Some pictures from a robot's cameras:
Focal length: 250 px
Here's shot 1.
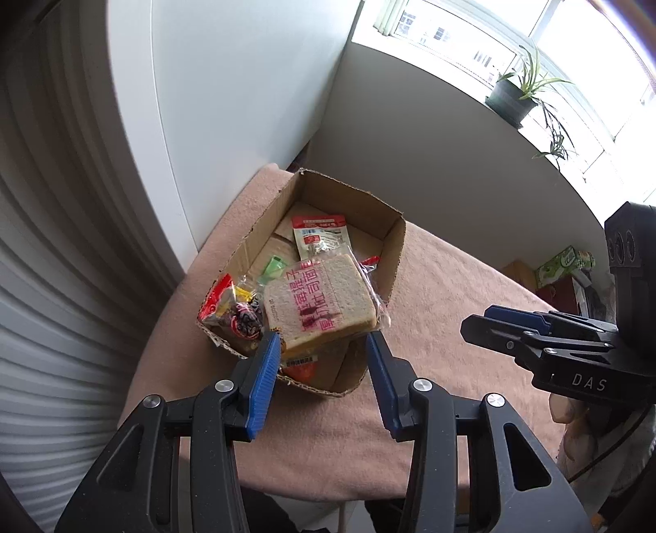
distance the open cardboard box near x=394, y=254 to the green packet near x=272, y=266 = 153 mm
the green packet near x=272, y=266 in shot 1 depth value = 309 mm
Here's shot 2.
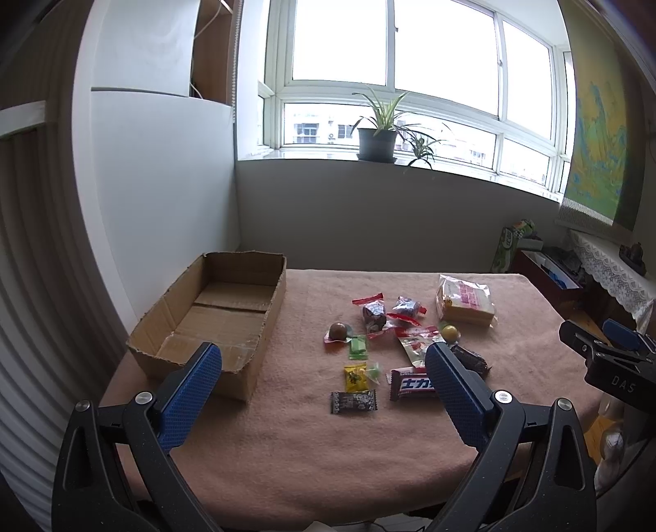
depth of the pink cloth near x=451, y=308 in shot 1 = 355 mm
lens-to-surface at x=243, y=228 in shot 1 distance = 332 mm
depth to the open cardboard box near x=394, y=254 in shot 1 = 312 mm
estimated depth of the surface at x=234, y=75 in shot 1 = 193 mm
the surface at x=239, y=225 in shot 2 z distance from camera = 881 mm
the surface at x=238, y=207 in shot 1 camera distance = 347 mm
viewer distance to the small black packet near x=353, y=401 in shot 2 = 251 mm
